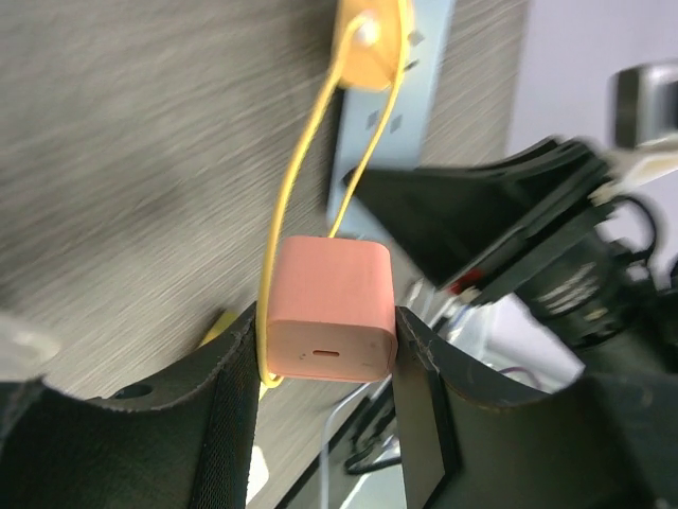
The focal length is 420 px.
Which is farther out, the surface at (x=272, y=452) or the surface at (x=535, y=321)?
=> The surface at (x=272, y=452)
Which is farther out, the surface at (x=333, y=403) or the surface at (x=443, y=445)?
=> The surface at (x=333, y=403)
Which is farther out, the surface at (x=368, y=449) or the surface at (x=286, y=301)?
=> The surface at (x=368, y=449)
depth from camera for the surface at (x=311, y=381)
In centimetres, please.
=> 31.4 centimeters
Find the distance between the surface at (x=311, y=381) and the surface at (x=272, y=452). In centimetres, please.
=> 5.7 centimeters
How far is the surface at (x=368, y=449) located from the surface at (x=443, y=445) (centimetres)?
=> 39.5 centimeters
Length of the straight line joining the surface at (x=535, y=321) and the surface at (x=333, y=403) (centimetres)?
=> 19.0 centimeters
